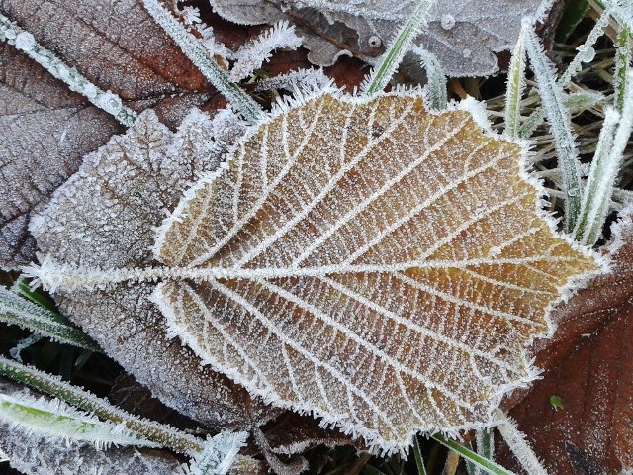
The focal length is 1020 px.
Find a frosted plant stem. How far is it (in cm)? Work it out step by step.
Position in the image: (557, 127)
Edge pixels: (531, 28), (575, 226)
Apparent size = √((575 - 531)² + (226 - 28)²) = 203 px
Actual size ≈ 3.8 cm
Distance = focal length × actual size / apparent size = 1020 × 3.8 / 203 = 19.1 cm
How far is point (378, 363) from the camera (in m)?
0.179
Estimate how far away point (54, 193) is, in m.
0.184
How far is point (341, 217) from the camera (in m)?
0.179
